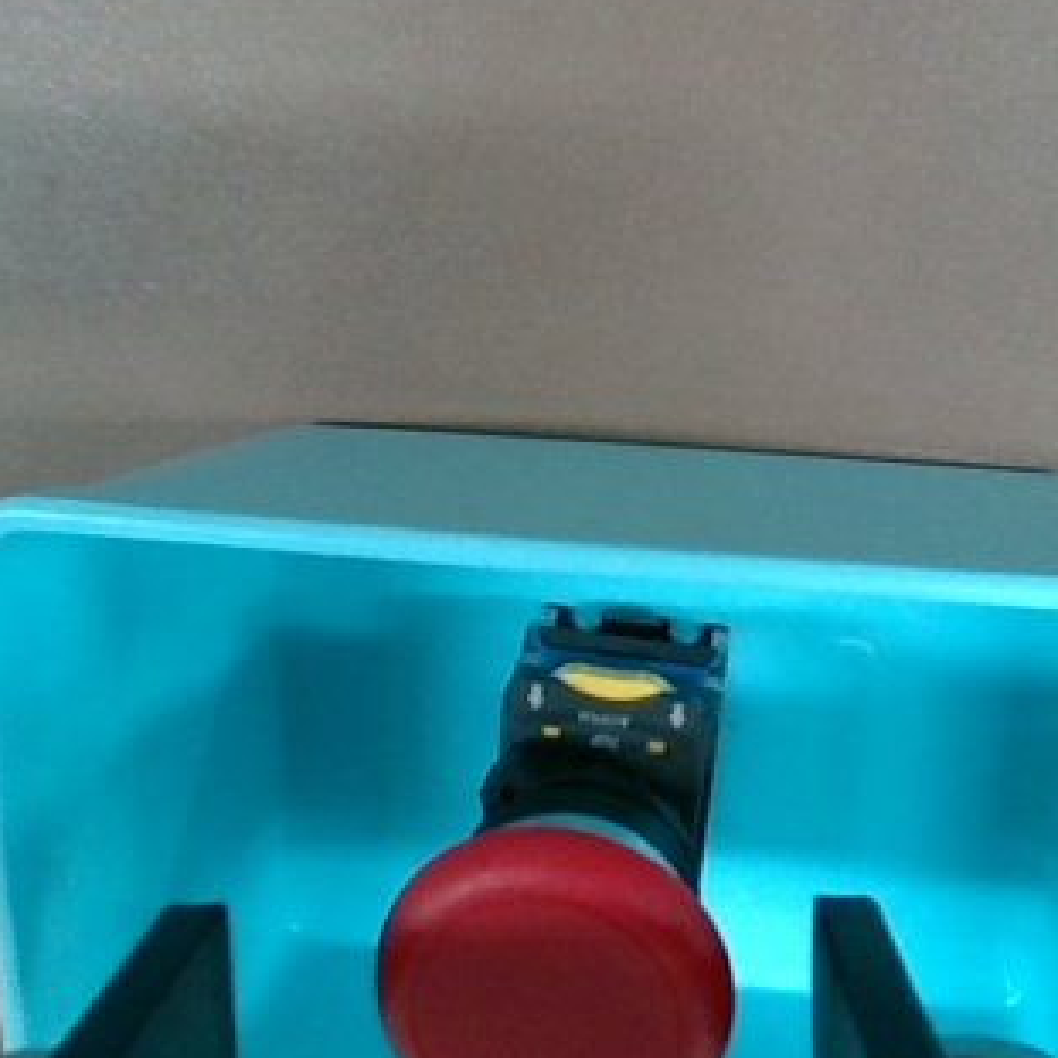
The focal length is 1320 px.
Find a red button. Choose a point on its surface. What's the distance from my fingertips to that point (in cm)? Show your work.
Where the fingertips would meet: pixel (523, 955), depth: about 16.4 cm
Red button: pixel (552, 971), depth: about 13.2 cm
Forward = object depth - fingertip depth = 13.2 - 16.4 = -3.2 cm
Right of the fingertips: about 0.5 cm
Down from the fingertips: about -1.1 cm
Total distance = sqrt(forward^2 + right^2 + down^2) = sqrt((-3.2)^2 + 0.5^2 + (-1.1)^2) = 3.4 cm
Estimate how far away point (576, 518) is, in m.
0.144
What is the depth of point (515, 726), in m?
0.163
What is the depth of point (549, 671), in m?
0.168
